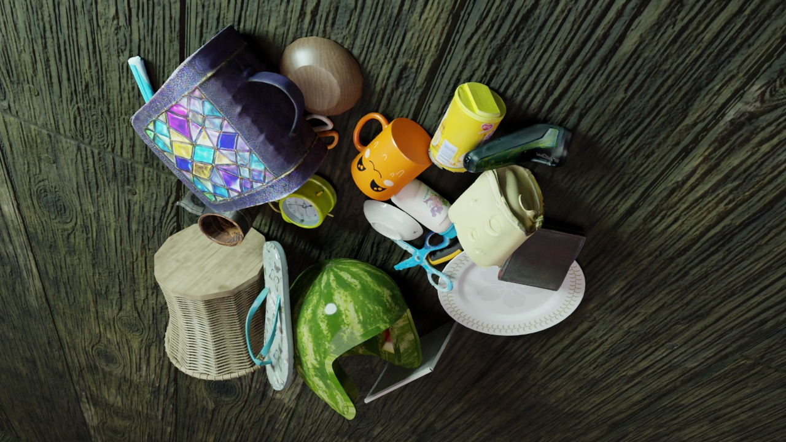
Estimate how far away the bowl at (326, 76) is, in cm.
74.9
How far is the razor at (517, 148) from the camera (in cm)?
71.6
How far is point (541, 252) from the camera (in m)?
0.853
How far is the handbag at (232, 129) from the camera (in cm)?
75.8
